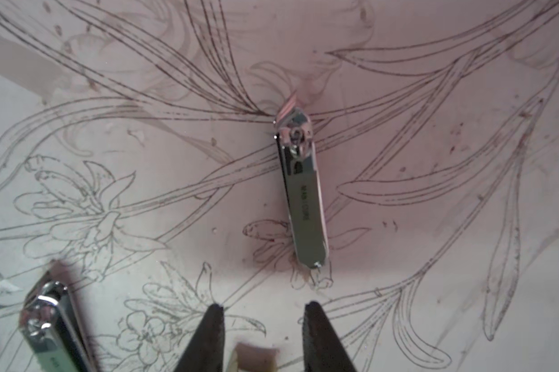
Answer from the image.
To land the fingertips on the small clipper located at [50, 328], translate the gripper 3in left, 0in down and 0in forward.
